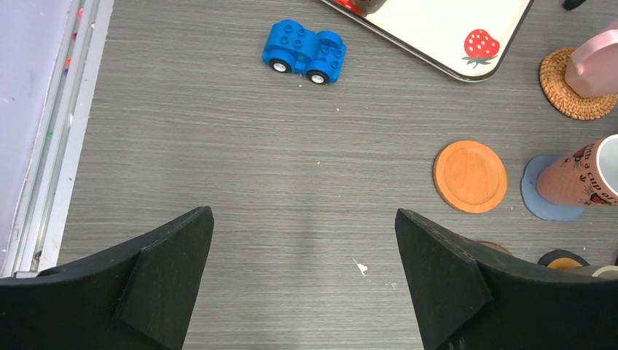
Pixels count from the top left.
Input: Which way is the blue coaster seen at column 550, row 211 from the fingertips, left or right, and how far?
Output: 0.294 m right
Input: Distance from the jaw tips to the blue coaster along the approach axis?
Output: 0.125 m
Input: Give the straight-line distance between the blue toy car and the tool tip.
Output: 0.266 m
